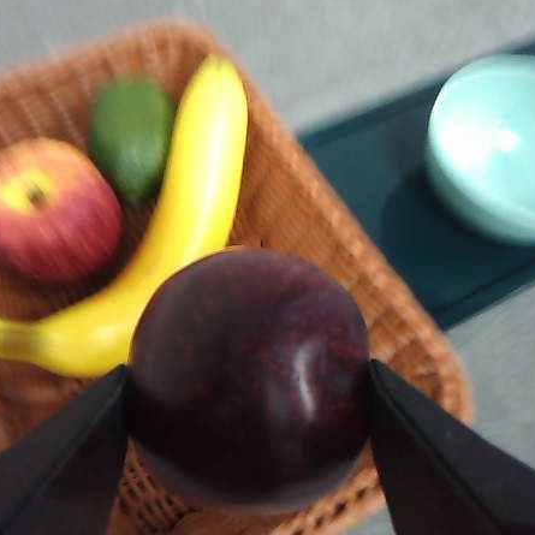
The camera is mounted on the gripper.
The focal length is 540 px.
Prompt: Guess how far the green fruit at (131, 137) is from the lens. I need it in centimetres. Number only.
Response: 30.1

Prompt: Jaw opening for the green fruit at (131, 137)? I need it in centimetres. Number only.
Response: 4.6

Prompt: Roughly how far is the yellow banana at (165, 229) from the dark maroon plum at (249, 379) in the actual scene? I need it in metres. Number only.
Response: 0.190

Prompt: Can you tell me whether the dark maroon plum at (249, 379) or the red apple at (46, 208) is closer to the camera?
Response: dark maroon plum

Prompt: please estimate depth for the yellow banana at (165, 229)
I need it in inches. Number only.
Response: 11.1

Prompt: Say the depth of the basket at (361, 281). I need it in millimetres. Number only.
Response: 269

